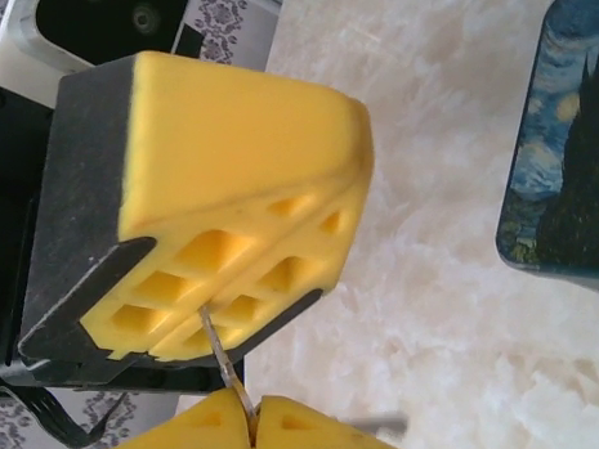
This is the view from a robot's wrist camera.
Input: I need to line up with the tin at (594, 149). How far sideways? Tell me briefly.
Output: Roughly 5.1 in to the right.
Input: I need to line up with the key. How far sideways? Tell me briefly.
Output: Roughly 0.2 in to the left.
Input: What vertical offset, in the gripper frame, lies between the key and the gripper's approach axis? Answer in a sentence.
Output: Go 0.3 in up.
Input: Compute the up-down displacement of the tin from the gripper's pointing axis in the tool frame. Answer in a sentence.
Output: Jog 0.7 in up.
